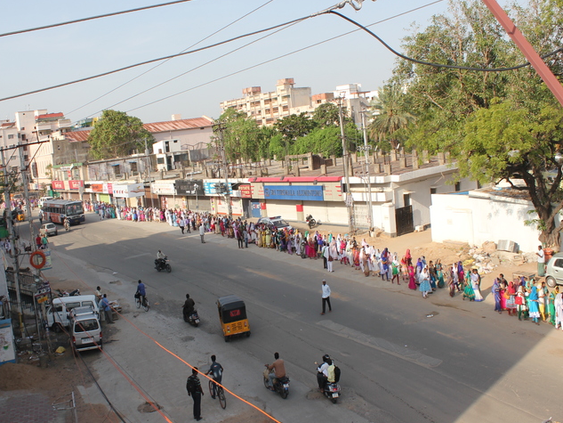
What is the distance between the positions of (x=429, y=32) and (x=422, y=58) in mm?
1290

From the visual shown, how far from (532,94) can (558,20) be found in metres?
3.65

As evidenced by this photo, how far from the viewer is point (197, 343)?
16861 mm

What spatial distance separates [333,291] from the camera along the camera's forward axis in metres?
21.1

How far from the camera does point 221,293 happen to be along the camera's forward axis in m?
22.1

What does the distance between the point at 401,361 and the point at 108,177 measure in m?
64.3

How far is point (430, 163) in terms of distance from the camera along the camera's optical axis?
3685cm

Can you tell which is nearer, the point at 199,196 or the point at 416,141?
the point at 416,141

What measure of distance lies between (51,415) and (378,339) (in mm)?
9268

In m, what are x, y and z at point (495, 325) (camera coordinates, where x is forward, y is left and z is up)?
(16.17, -6.57, -3.49)

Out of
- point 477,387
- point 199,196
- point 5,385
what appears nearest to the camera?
point 477,387

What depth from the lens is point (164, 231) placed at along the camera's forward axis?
42.5m

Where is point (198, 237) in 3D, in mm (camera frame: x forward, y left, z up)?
(37653, 6120, -1900)

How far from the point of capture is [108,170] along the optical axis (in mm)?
71216

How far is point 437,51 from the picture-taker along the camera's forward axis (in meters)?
25.3

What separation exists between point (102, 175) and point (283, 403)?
214ft

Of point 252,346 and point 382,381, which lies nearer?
point 382,381

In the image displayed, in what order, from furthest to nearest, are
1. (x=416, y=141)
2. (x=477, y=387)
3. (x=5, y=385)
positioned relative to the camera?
(x=416, y=141) → (x=5, y=385) → (x=477, y=387)

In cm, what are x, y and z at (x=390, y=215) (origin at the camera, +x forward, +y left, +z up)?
(3078, -642, -20)

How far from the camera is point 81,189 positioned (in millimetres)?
71838

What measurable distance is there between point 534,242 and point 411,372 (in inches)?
496

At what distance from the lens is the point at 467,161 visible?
21.8m

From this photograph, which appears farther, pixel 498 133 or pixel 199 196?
pixel 199 196
